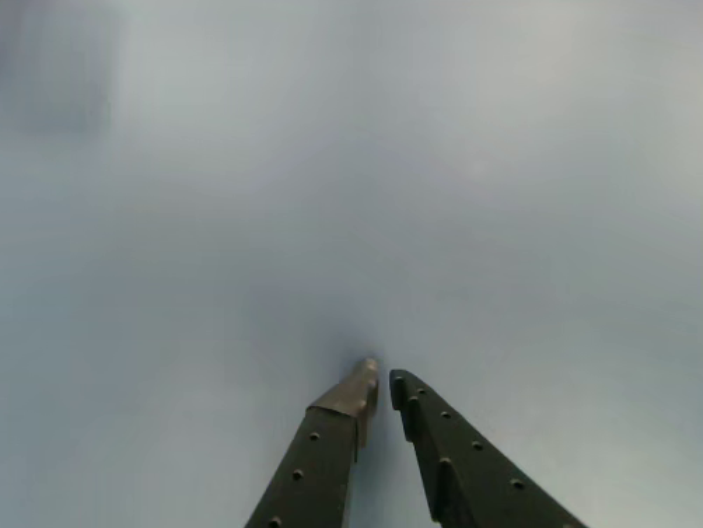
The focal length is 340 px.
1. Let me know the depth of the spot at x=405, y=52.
Around 15.6 cm.
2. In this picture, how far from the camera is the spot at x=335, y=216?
Somewhere near 14.2 cm.
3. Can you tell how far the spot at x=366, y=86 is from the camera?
That's 15.3 cm.
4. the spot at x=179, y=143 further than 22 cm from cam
no
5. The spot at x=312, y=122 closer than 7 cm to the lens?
no
